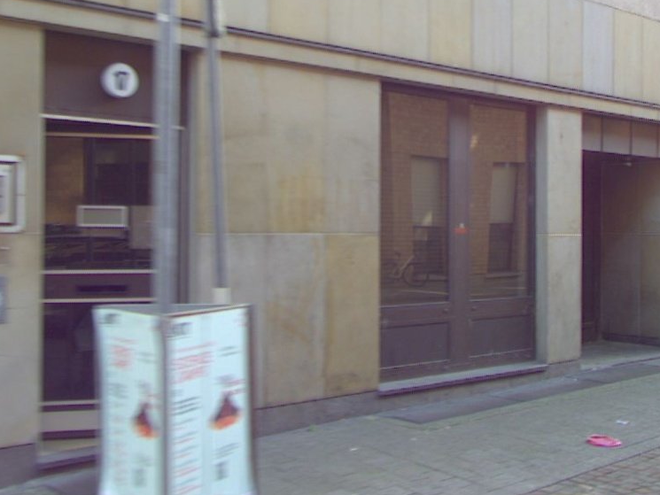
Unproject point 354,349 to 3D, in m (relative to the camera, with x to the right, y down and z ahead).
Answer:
(0.19, 0.80, 7.28)

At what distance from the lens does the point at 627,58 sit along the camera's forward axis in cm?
1002

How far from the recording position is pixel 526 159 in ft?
30.6

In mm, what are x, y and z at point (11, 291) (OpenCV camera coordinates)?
(-1977, 266, 5332)

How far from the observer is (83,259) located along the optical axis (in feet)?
20.0

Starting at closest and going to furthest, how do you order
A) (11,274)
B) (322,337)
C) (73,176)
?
(11,274) < (73,176) < (322,337)

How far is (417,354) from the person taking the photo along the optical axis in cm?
798

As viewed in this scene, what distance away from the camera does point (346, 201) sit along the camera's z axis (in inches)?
284

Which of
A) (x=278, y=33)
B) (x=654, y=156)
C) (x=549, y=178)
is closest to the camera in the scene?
(x=278, y=33)

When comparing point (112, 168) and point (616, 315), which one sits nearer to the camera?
point (112, 168)

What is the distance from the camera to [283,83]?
6.74 metres

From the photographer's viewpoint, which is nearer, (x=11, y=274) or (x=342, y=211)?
(x=11, y=274)

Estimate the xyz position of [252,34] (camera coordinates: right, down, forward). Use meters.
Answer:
(-0.59, -1.53, 6.49)

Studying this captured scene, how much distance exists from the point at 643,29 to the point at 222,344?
659cm

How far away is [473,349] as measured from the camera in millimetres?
8509

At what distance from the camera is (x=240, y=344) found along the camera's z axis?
6513mm

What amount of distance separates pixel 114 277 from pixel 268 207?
1.27 meters

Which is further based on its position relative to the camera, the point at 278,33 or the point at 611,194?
the point at 611,194

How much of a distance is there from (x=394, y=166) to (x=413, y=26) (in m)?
1.29

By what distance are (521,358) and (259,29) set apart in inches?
172

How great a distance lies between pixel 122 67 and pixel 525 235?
5000 millimetres

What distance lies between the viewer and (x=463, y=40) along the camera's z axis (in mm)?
8122

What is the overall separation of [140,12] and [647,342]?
26.7 feet
